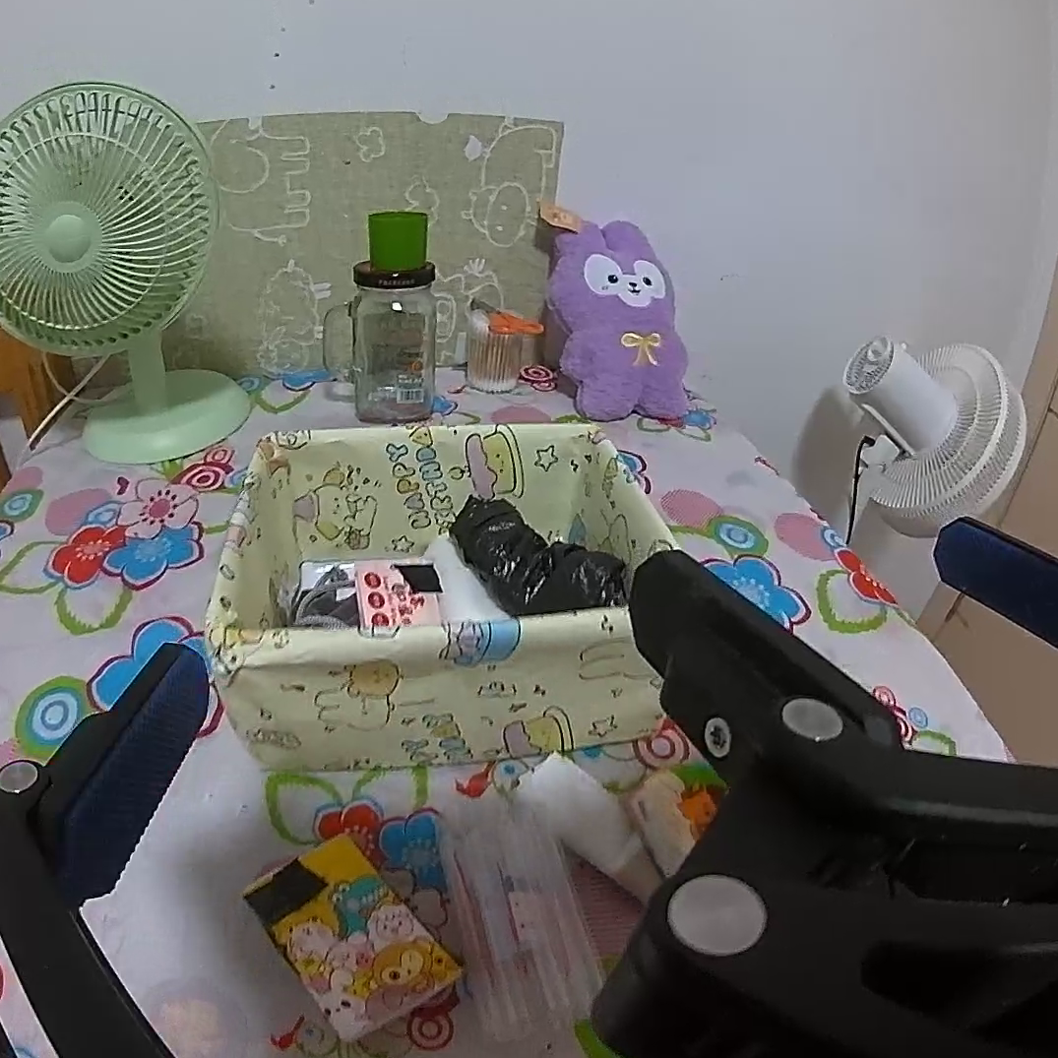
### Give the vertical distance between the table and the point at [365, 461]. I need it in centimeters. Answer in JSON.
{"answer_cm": 8.2}

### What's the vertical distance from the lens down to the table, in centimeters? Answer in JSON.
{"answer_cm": 25.4}

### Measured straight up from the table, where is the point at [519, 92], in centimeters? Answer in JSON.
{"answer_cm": 30.8}

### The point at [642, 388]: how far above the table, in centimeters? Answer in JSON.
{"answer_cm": 3.3}

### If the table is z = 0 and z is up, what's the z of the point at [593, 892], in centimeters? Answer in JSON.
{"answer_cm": 0.0}

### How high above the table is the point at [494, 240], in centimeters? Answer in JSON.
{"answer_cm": 14.2}

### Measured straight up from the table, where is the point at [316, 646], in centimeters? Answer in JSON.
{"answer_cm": 9.7}

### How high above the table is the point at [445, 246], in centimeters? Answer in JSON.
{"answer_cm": 13.4}

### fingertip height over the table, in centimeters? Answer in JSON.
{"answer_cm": 15.5}

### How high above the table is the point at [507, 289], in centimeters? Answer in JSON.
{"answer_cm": 8.6}

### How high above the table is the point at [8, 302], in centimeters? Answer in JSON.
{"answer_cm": 16.8}

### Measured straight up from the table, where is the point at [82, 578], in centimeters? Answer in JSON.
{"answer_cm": 0.0}

